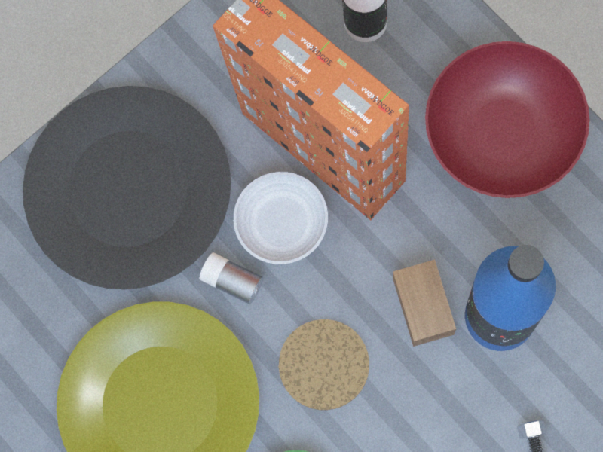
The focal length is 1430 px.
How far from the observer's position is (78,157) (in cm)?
159.5

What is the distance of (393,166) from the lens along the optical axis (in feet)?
4.751

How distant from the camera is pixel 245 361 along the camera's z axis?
59.88 inches

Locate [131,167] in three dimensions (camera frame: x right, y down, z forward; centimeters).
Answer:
(-18.9, -6.5, 158.9)

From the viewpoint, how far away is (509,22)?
8.510 ft

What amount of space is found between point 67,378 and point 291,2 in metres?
0.489

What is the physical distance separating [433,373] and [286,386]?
0.518 ft

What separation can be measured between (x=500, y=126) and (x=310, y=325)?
0.994 ft

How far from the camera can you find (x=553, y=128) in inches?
61.63

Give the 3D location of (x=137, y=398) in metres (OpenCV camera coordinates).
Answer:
(-0.176, 0.184, 1.533)

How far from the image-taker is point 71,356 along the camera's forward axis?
1.532 m

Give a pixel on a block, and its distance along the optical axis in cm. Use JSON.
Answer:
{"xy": [423, 303], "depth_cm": 149.8}

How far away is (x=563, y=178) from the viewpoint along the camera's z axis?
1562mm

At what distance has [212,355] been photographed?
60.35 inches

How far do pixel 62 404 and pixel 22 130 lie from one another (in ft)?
3.836
